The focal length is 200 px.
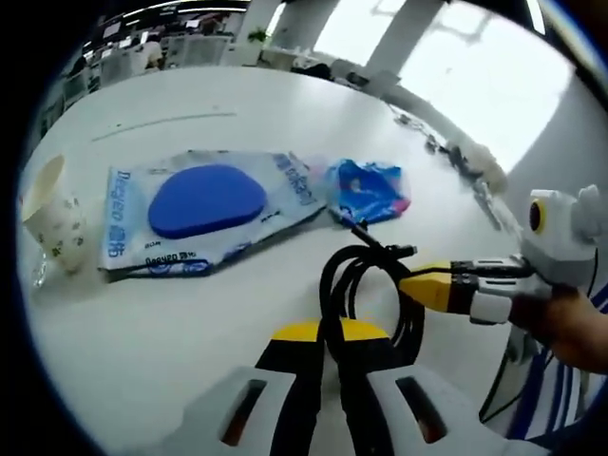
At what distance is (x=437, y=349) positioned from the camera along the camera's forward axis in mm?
160

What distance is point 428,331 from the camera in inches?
6.70

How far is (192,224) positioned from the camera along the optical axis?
133 mm

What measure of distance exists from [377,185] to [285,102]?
319 millimetres

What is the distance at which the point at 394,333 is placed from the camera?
15.3cm

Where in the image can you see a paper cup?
[47, 220]

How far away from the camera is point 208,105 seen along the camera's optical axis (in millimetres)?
276

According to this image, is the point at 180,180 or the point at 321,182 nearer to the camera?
the point at 180,180

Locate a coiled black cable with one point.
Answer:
(366, 285)

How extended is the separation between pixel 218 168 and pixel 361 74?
8.550 ft

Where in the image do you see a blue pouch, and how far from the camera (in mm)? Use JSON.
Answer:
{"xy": [368, 188], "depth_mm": 248}

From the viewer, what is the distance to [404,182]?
0.341 m

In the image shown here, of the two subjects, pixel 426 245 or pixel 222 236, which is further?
pixel 426 245

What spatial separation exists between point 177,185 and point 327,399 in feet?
0.694

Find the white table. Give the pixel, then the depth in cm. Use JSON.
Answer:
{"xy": [190, 323], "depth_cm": 10.4}

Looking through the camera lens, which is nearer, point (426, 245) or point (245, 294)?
point (245, 294)

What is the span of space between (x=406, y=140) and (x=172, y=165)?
631 millimetres

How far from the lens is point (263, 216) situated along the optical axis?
17.0cm

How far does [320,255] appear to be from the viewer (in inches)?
7.03

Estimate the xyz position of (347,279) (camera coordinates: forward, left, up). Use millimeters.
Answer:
(137, -16, -31)

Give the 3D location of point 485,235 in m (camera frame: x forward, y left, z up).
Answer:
(0.404, -0.427, -0.001)
